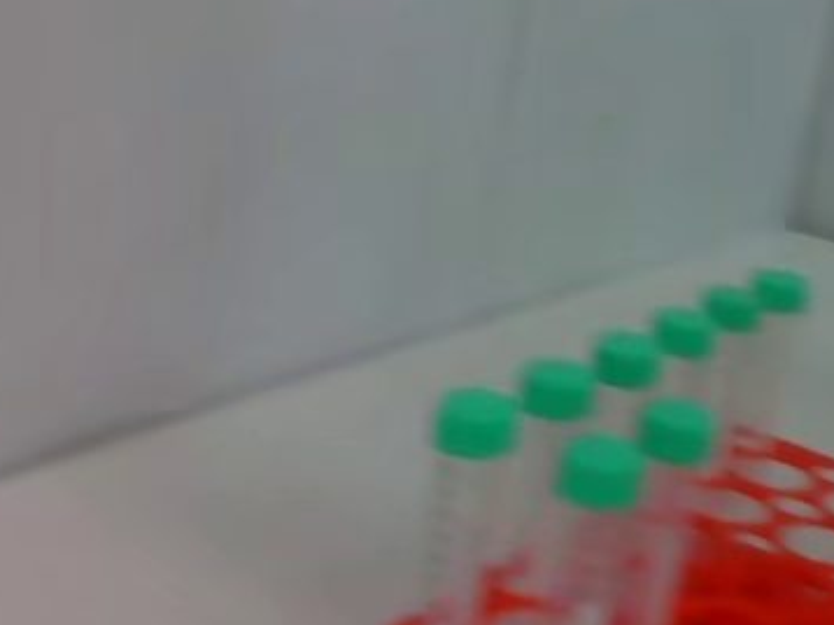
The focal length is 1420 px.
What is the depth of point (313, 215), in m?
0.61
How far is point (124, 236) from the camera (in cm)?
53.2
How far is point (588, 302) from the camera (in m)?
0.81
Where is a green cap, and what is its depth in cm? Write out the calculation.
Location: (602, 474)
Opposite edges: (563, 466), (644, 479)
Apparent size = sqrt((644 - 563)^2 + (479 - 466)^2) = 82 px
Real size: about 1.9 cm
Depth = focal length * real size / apparent size = 1420 * 1.9 / 82 = 32.9 cm
